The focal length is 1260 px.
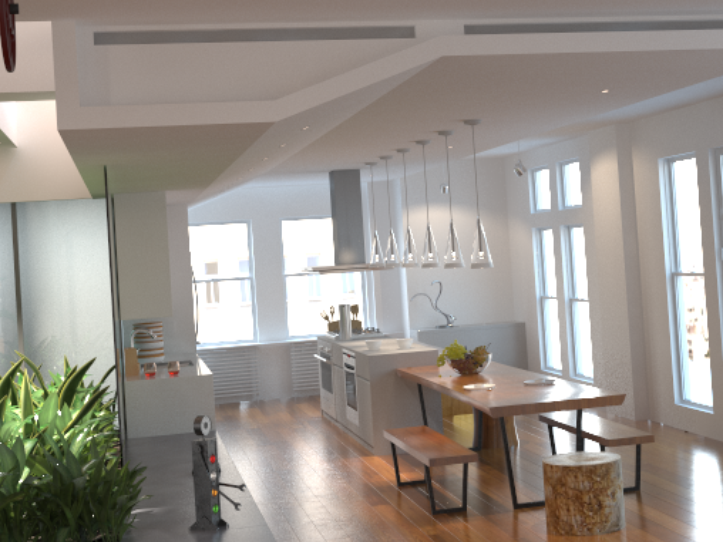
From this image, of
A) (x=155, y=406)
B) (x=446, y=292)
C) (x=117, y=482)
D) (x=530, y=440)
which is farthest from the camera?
(x=446, y=292)

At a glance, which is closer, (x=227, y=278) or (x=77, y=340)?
(x=77, y=340)

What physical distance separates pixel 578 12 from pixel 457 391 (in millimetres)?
3669

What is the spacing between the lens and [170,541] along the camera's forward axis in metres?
6.21

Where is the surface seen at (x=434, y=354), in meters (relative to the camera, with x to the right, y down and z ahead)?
(0.62, 0.70, 10.61)

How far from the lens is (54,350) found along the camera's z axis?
1050 centimetres

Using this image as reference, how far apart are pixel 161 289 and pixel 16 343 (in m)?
1.38

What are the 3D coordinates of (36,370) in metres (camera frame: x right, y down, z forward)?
(-2.50, 0.76, 9.99)

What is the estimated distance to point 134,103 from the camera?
5.32 meters

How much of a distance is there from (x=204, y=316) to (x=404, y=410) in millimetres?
5193

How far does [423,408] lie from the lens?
1032cm

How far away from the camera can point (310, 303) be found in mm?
15452

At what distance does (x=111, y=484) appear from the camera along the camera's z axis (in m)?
6.22

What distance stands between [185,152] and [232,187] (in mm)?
6170

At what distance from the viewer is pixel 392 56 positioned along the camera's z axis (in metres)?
5.38

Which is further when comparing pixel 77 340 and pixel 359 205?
pixel 359 205

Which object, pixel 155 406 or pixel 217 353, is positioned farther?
pixel 217 353

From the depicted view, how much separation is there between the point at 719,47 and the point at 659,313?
559cm

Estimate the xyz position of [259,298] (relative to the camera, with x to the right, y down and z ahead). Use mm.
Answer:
(-1207, 318, 15238)

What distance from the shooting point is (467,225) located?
1513cm

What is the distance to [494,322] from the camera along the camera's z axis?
15.2 meters

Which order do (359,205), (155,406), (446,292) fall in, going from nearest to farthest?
(155,406) < (359,205) < (446,292)

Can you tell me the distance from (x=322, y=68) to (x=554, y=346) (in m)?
9.11
